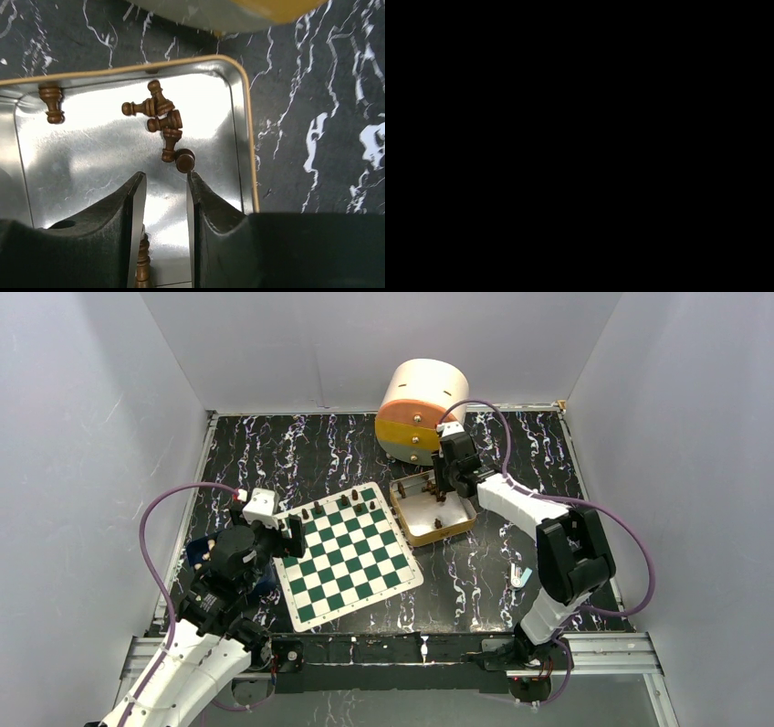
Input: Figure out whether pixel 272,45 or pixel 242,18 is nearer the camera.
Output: Pixel 242,18.
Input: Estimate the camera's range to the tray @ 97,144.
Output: 215 mm.
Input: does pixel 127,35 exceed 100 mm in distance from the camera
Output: Yes.
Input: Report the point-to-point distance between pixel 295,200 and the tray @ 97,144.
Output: 178 mm.
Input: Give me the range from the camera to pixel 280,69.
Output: 223 mm.
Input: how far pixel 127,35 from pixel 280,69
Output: 130 mm.
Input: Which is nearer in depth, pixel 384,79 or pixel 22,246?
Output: Pixel 22,246.
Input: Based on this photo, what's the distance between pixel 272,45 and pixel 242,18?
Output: 94 mm.
